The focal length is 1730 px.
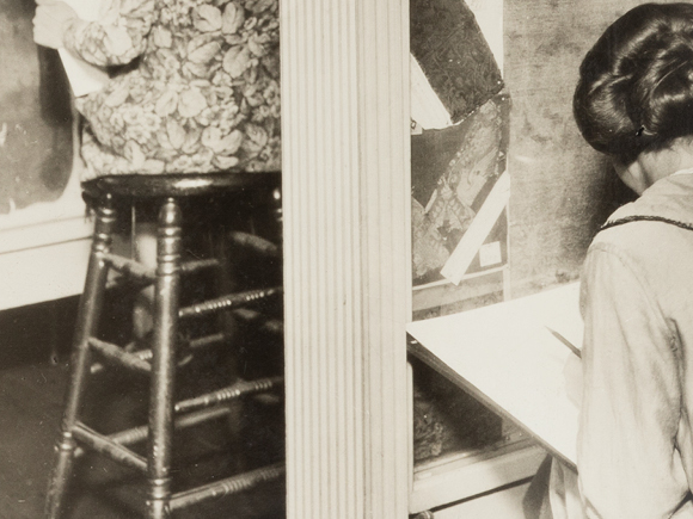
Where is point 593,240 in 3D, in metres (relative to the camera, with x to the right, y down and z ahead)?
(0.30, -0.02, 2.12)

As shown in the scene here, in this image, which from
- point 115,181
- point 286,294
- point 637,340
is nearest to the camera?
point 637,340

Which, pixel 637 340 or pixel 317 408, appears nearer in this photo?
pixel 637 340

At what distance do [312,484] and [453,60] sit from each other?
2.03 ft

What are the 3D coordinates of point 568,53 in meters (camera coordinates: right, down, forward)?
(0.30, -0.28, 2.31)

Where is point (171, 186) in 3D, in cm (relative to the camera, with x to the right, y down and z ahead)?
(-33, -14, 342)

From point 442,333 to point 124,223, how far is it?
289 centimetres

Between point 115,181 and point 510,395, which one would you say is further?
point 115,181

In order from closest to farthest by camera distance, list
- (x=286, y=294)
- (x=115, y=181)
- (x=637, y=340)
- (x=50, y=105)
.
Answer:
1. (x=637, y=340)
2. (x=286, y=294)
3. (x=115, y=181)
4. (x=50, y=105)

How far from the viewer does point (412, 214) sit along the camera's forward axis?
7.48ft

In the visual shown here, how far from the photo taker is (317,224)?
231 centimetres

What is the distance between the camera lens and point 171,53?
137 inches

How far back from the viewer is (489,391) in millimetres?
2143

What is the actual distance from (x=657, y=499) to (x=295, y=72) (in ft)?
2.52

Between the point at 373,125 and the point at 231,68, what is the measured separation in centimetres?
136

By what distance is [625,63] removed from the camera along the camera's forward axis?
2024 millimetres

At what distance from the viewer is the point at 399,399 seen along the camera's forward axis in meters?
2.29

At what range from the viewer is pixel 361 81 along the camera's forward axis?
86.3 inches

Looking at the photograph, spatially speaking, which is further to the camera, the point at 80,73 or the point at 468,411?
the point at 80,73

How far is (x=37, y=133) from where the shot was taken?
4677 millimetres

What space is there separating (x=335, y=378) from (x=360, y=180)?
0.28 metres

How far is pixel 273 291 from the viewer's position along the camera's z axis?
11.2 feet

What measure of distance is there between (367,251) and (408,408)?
225mm
